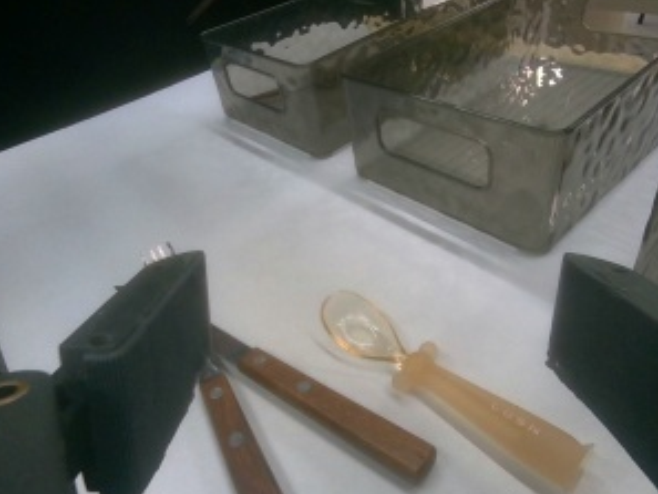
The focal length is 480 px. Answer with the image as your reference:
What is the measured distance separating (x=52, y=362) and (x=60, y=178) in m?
0.221

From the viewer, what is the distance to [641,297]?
80 mm

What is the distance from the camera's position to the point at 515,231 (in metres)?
0.264

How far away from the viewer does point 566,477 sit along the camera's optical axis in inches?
6.54

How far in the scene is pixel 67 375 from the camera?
6.4 cm

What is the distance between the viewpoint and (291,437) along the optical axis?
8.11 inches

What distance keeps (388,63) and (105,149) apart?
282 millimetres

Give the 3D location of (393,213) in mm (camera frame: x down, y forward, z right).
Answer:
(-22, 314, 42)

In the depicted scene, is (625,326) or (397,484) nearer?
(625,326)

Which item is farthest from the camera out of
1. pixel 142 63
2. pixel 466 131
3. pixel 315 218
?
pixel 142 63

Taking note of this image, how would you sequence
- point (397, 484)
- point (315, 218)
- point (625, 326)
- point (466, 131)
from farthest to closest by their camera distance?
point (315, 218) > point (466, 131) > point (397, 484) > point (625, 326)

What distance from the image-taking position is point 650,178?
302 mm

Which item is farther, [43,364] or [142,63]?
[142,63]

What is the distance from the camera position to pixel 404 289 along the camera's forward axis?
10.31 inches

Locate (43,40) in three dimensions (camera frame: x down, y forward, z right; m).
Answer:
(-0.438, 1.023, -0.606)

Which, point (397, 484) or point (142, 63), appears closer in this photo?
point (397, 484)

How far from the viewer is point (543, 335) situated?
0.739 feet

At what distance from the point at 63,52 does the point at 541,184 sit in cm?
112.9

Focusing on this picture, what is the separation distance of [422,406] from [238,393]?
85 millimetres

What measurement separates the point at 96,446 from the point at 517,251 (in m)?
0.248

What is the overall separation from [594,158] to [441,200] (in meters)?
0.086

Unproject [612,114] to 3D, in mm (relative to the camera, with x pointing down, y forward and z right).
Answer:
(-68, 242, 145)

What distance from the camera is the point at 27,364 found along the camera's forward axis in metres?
0.262
